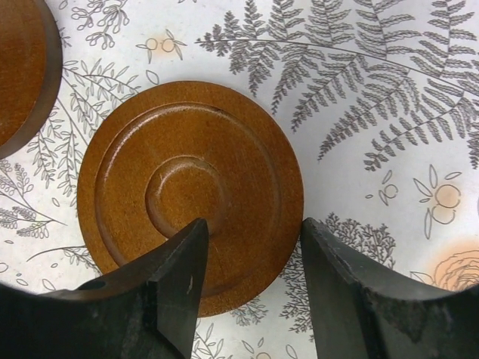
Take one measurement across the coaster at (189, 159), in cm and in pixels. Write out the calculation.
Physical size: about 10.8 cm
Opposite edges: (89, 146), (296, 239)
Size in pixels = sqrt((296 - 89)^2 + (239 - 146)^2) = 227 px
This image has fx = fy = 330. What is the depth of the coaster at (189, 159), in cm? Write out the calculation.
Depth = focal length * physical size / size in pixels = 330 * 10.8 / 227 = 15.7 cm
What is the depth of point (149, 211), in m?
0.157
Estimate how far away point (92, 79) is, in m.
0.169
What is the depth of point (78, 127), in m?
0.170
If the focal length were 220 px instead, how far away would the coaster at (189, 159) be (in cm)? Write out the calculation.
Depth = focal length * physical size / size in pixels = 220 * 10.8 / 227 = 10.5 cm
